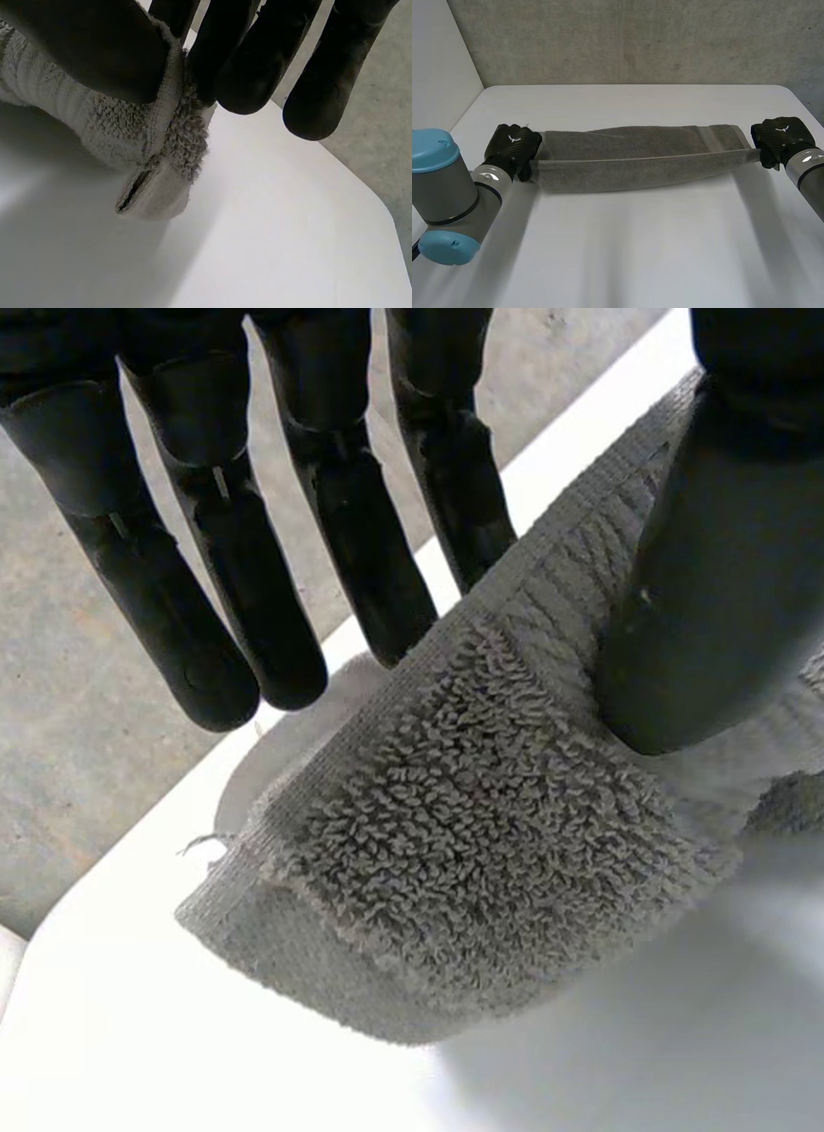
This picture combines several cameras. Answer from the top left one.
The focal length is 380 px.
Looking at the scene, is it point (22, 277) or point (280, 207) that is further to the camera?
point (280, 207)

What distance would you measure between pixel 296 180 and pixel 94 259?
303 millimetres

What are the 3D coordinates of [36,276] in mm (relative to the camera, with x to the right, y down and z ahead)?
(-78, 56, 171)

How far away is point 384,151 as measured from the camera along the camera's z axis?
616mm

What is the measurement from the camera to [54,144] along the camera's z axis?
0.768ft

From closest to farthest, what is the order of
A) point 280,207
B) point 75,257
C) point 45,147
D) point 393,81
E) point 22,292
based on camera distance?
1. point 22,292
2. point 75,257
3. point 45,147
4. point 280,207
5. point 393,81

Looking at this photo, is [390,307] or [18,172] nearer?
[18,172]

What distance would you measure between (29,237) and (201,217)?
128 mm

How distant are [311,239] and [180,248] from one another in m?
0.174

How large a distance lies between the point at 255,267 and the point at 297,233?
0.308 ft

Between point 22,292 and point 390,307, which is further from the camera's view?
point 390,307

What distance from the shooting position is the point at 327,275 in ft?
1.123

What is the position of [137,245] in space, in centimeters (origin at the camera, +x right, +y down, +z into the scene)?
(-4.1, 5.4, 22.2)

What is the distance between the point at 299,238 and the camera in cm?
35.4

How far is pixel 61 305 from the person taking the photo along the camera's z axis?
170mm

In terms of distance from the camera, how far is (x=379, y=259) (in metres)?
0.456

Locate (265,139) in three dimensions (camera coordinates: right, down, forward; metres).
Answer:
(0.076, -0.018, 0.481)

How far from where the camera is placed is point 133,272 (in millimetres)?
207

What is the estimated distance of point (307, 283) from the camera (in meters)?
0.311

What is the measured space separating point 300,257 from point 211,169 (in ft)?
0.356

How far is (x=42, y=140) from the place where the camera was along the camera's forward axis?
0.755ft

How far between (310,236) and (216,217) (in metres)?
0.129

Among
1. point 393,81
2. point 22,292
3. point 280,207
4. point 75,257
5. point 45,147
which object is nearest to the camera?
point 22,292
